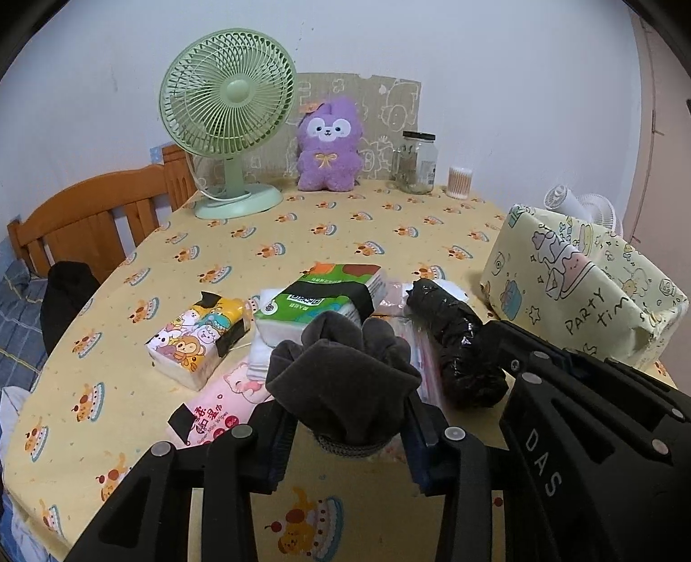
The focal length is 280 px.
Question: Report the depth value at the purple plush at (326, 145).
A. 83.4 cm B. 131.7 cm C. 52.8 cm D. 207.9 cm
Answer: C

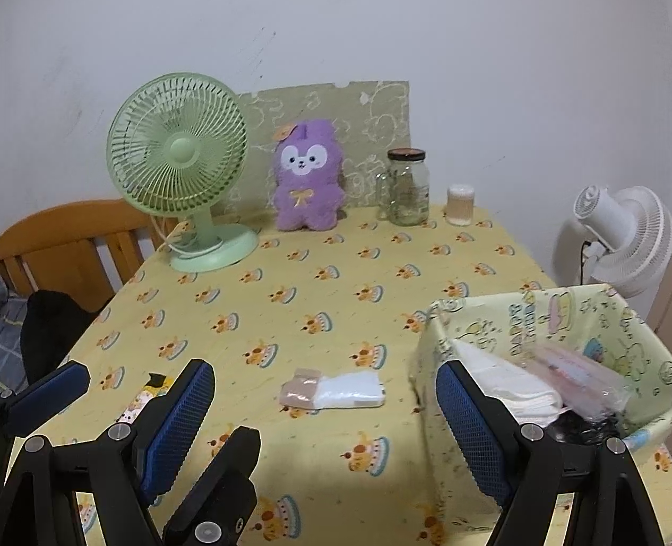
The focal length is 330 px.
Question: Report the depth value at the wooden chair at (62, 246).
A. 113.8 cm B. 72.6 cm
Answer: B

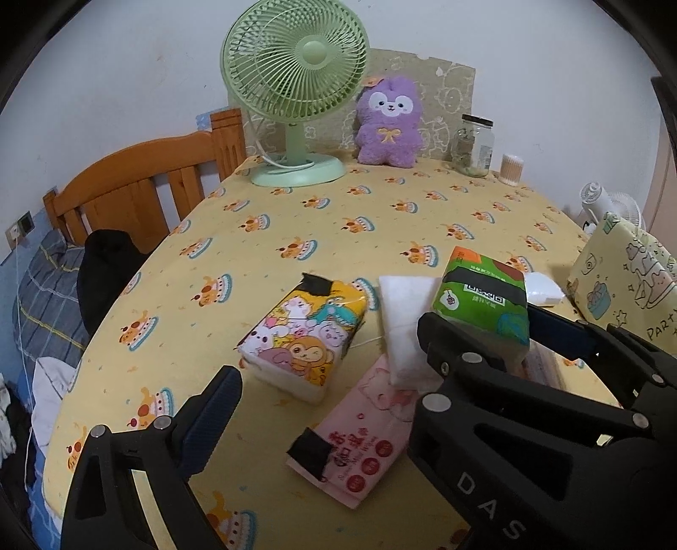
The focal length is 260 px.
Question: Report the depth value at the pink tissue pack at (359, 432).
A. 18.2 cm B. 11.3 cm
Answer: B

